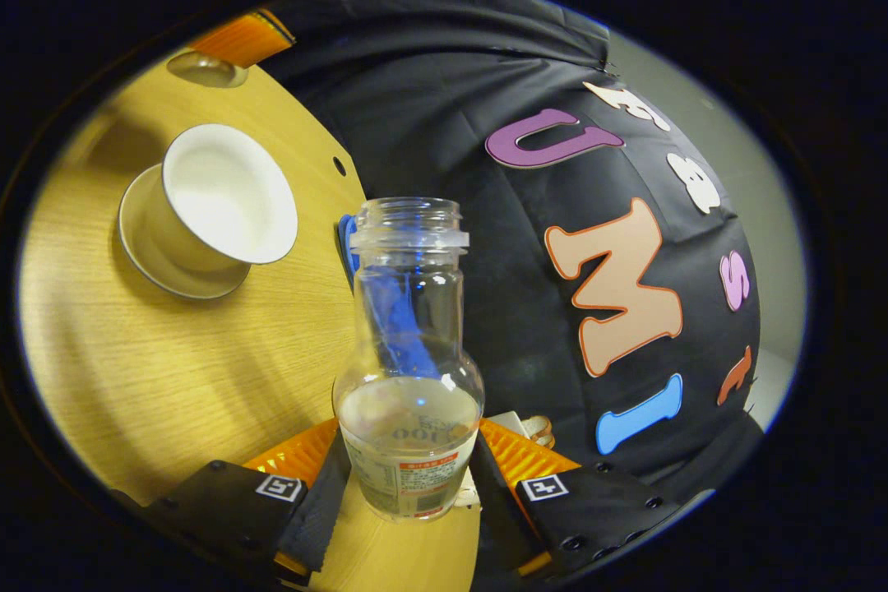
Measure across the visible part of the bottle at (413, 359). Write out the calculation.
Real size: about 4.9 cm
Opposite edges: (347, 359), (470, 359)
Size in pixels = 470 - 347 = 123 px
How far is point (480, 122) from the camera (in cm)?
53.7
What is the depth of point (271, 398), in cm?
16.0
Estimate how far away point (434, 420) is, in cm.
8.7
